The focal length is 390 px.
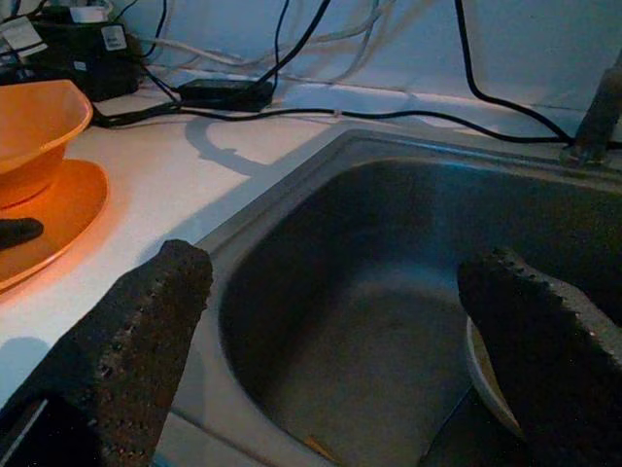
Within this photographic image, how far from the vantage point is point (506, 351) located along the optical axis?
83 millimetres

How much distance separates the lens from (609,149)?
41.6cm

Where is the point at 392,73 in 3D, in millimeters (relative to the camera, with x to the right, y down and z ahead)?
(107, -202, 506)

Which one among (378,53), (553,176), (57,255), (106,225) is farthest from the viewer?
(378,53)

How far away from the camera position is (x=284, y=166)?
1.364 feet

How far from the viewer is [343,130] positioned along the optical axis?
0.50 meters

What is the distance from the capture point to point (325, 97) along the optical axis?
0.55 metres

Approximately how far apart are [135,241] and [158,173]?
12.8 centimetres

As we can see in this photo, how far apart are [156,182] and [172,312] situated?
34.4cm

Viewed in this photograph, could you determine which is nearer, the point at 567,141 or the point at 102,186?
the point at 102,186

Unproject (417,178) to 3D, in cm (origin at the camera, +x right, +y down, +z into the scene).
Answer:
(12.2, -5.7, 44.2)

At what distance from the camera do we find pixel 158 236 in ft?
1.01

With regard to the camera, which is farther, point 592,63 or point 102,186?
point 592,63

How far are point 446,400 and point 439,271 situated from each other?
15.5 cm

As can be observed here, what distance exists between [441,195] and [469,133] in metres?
0.10

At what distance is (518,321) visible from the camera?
79 mm

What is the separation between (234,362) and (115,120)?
435 millimetres

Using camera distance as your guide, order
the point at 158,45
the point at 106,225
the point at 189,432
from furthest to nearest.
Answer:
the point at 158,45 > the point at 106,225 > the point at 189,432

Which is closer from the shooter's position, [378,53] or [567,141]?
[567,141]

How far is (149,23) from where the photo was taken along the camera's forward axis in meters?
0.64

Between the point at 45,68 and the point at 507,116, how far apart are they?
67.0 cm

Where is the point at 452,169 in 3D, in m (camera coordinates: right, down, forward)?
(0.157, -0.065, 0.427)

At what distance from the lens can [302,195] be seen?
14.39 inches
